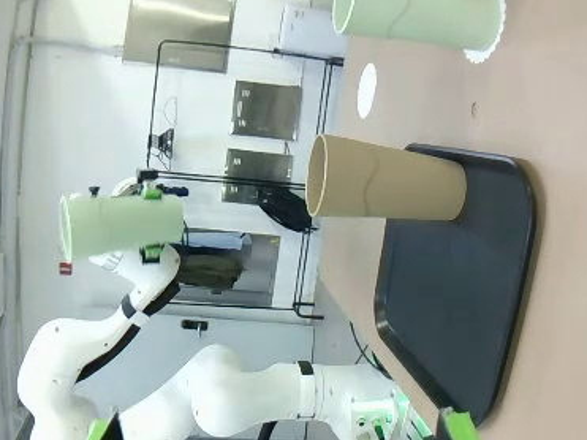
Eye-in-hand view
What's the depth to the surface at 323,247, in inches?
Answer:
That's 46.0 in.
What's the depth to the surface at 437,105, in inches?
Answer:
That's 27.1 in.
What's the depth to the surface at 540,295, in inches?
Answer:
That's 17.5 in.
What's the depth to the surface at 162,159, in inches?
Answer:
That's 165.2 in.
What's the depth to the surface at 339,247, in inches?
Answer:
That's 41.9 in.
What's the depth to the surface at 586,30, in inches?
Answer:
That's 15.9 in.
